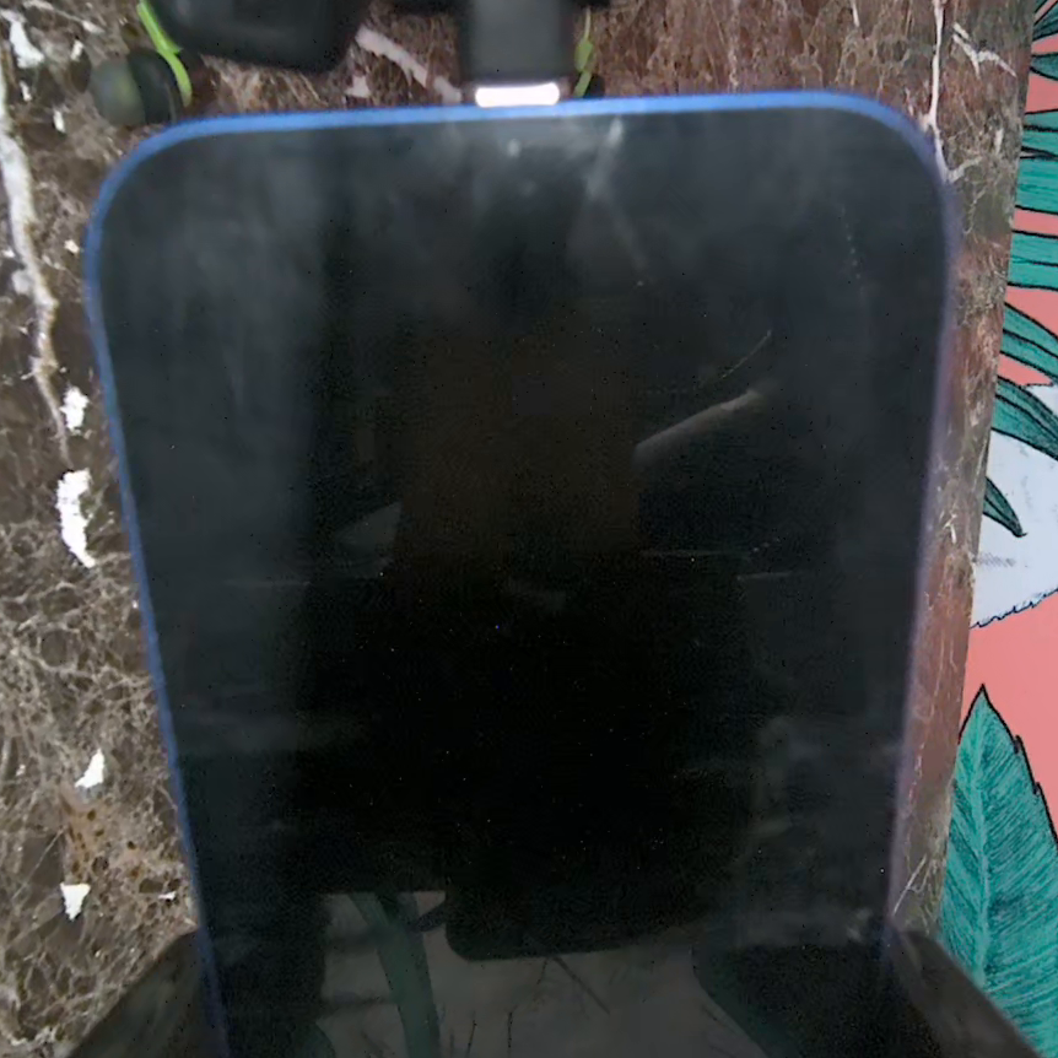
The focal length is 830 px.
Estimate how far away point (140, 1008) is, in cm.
7.9
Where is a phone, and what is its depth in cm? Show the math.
Location: (522, 368)
Edge pixels: (151, 657), (910, 657)
Span in pixels = 910 - 151 = 759 px
Physical span: about 6.9 cm
Depth = focal length * physical span / span in pixels = 830 * 6.9 / 759 = 7.5 cm
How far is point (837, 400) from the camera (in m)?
0.07
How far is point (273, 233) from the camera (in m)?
0.07
